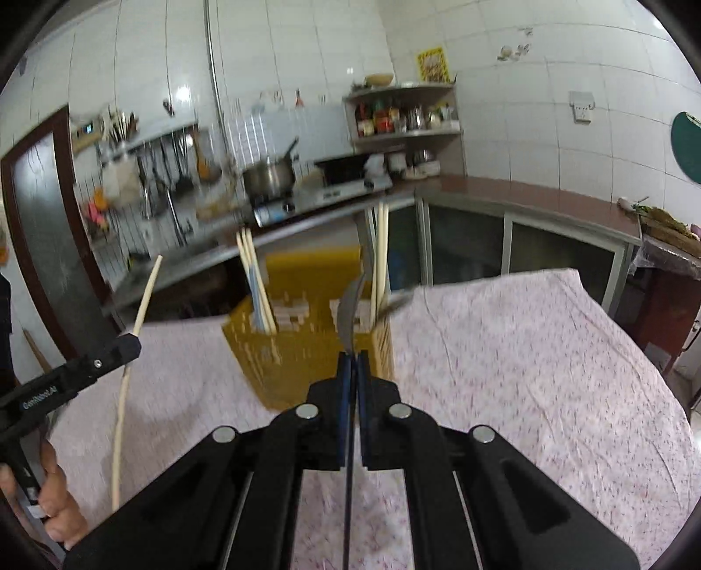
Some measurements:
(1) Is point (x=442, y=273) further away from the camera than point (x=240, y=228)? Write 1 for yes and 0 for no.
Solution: 1
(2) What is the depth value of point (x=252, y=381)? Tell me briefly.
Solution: That's 28 cm.
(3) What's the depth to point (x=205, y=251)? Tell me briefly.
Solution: Around 101 cm.
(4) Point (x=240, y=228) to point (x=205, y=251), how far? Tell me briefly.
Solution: Just about 26 cm.
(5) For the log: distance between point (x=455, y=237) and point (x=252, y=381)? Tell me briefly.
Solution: About 126 cm, straight-line.
